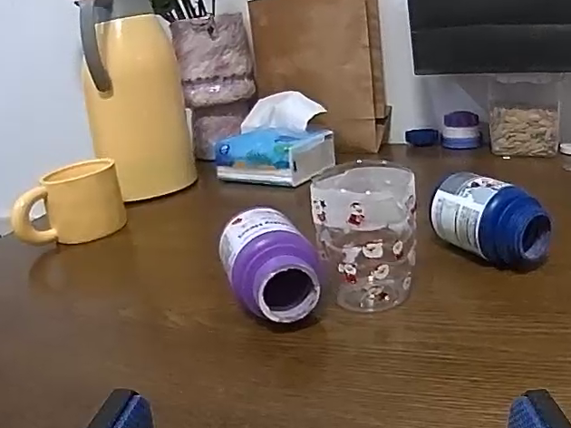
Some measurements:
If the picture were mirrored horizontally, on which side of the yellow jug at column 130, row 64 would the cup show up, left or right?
left

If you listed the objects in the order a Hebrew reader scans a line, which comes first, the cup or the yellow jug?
the cup

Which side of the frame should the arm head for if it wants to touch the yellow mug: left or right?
left

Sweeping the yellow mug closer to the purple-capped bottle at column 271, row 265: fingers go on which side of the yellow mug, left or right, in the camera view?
left

